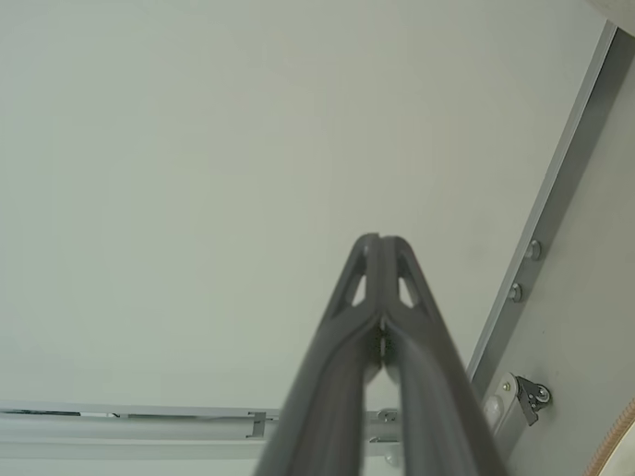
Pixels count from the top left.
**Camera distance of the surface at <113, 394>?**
86.3 centimeters

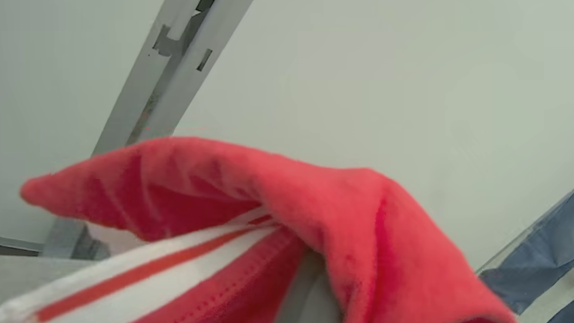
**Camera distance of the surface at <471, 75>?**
61.8 centimeters

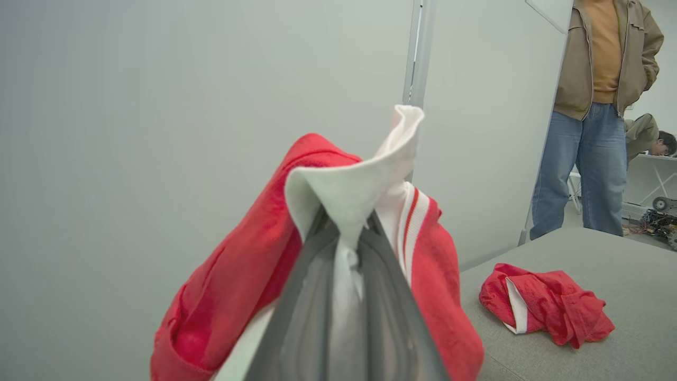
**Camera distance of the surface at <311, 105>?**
55.8 centimeters

